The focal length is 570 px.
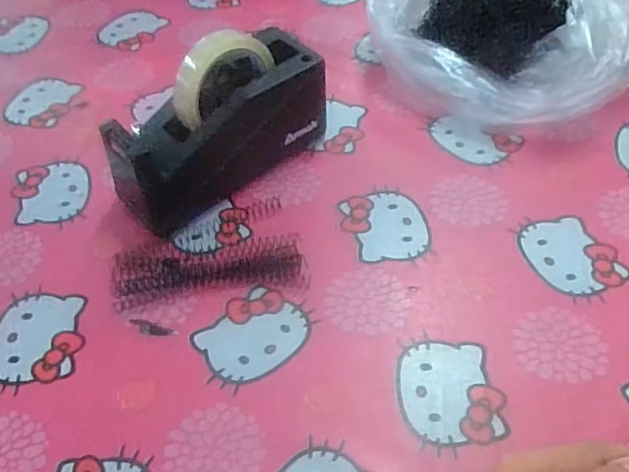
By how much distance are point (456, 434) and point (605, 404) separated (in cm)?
11.0

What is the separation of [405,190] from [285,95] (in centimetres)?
14.4

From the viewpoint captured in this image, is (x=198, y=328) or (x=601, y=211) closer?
(x=198, y=328)

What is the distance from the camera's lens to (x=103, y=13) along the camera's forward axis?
0.780 meters

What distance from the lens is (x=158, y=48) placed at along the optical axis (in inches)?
28.56

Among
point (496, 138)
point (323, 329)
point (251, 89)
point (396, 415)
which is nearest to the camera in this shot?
point (396, 415)

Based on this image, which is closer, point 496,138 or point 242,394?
point 242,394

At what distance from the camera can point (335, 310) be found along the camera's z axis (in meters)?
0.465

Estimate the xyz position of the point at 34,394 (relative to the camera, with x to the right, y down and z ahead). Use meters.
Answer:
(-0.212, 0.120, 0.430)

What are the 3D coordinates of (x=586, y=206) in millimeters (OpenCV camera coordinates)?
(249, -27, 523)

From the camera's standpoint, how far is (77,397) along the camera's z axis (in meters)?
0.425

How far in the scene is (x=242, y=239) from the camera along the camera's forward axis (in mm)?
512

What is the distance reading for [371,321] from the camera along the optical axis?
45.7cm

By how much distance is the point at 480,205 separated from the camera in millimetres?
528

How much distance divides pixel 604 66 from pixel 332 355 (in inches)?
14.28

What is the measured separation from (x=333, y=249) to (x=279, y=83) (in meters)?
0.159

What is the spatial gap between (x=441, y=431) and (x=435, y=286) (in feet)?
0.402

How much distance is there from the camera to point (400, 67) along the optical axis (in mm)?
612

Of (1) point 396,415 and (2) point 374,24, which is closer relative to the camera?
(1) point 396,415

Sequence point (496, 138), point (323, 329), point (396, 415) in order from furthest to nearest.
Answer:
point (496, 138) > point (323, 329) > point (396, 415)

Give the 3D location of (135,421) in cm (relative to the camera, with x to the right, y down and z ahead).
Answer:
(-13.0, 13.5, 41.3)

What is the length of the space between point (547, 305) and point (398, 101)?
0.916ft

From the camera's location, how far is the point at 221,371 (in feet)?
1.420
